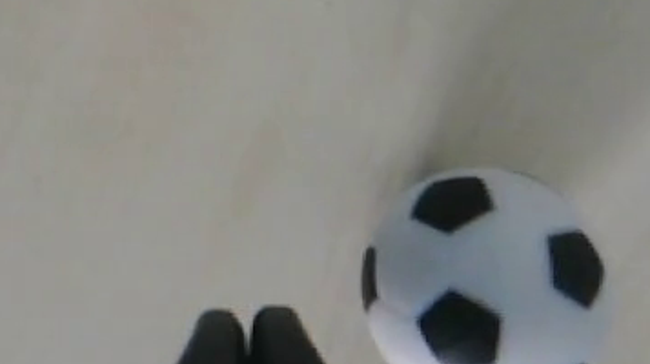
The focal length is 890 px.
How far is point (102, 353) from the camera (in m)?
0.150
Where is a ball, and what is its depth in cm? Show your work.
Location: (483, 281)
Edges: (363, 293), (605, 293)
Apparent span = 605 − 363 = 242 px
Actual span ≈ 3.1 cm
Depth = focal length × actual span ÷ apparent span = 890 × 3.1 ÷ 242 = 11.4 cm
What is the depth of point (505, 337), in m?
0.113
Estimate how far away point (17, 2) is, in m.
0.134
